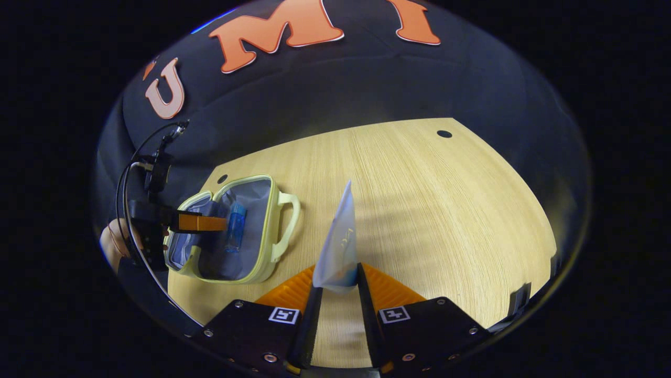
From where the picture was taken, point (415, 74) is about 0.37 meters away.
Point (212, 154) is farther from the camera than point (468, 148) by 0.16 meters.
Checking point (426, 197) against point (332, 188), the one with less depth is point (426, 197).
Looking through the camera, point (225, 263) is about 0.30 meters away.
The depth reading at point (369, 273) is 0.12 meters.
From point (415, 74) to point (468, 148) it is 0.32 meters.
